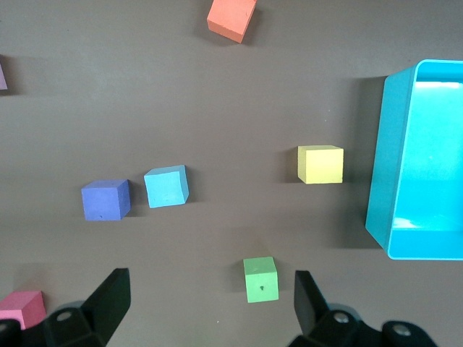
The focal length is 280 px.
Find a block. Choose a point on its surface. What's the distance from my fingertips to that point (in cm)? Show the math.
Where the fingertips would meet: at (214, 276), depth: about 16.4 cm
Block: at (105, 198), depth: about 48.3 cm
Forward = object depth - fingertip depth = 48.3 - 16.4 = 31.9 cm
Right of the fingertips: about -21.1 cm
Down from the fingertips: about -1.8 cm
Distance = sqrt(forward^2 + right^2 + down^2) = sqrt(31.9^2 + (-21.1)^2 + (-1.8)^2) = 38.3 cm
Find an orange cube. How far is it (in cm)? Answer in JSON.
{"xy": [228, 17], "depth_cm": 43.0}
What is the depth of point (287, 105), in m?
0.52
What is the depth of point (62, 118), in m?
0.51
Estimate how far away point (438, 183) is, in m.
0.55
